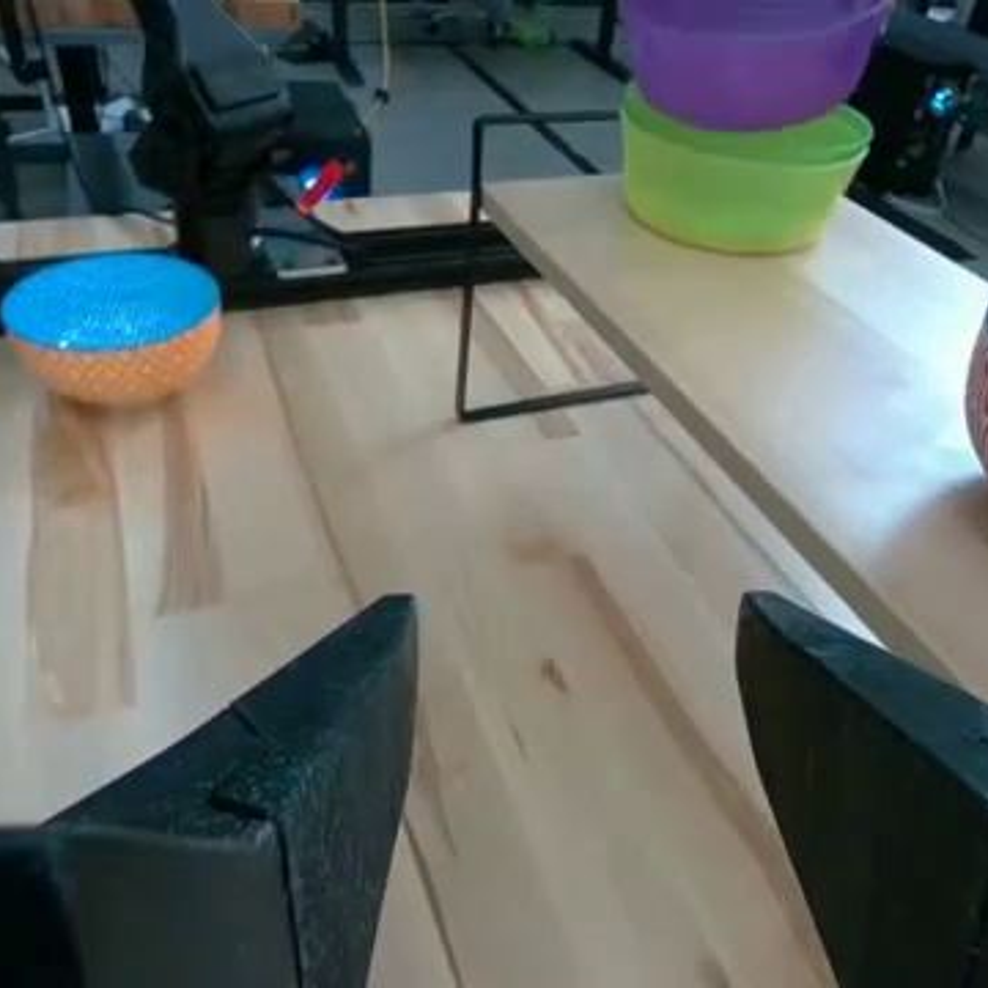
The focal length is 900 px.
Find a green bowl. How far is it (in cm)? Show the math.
Location: (734, 193)
Edges: (627, 166), (845, 185)
Span in pixels = sqrt((845 - 627)^2 + (185 - 166)^2) = 219 px
Real span ≈ 9.8 cm
Distance = focal length * real span / span in pixels = 900 * 9.8 / 219 = 40.3 cm
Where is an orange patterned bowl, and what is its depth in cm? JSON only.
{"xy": [113, 314], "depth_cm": 54.8}
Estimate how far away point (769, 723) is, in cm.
9.8
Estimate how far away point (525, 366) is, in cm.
60.6
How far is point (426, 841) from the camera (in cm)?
33.3
